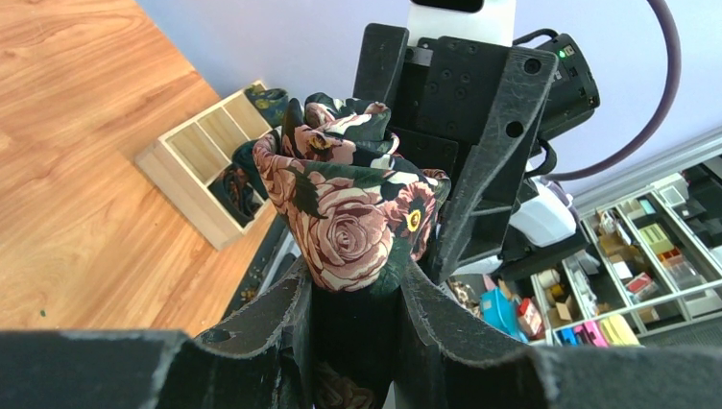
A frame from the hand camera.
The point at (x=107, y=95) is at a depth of 52.8 centimetres.
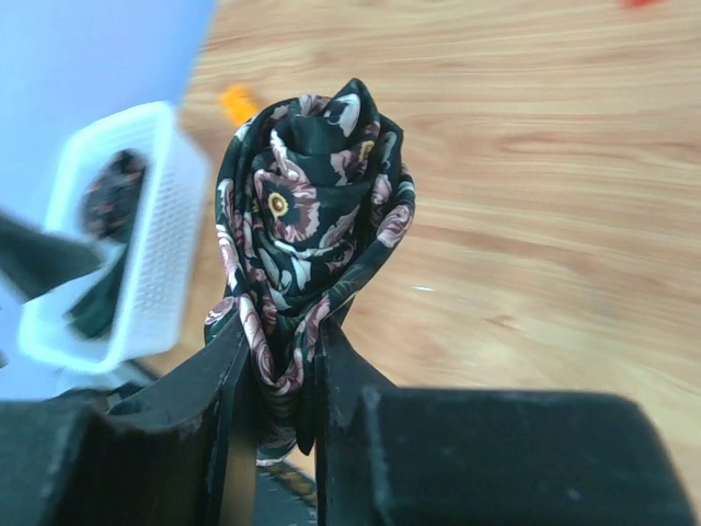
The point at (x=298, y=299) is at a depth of 11.7 centimetres.
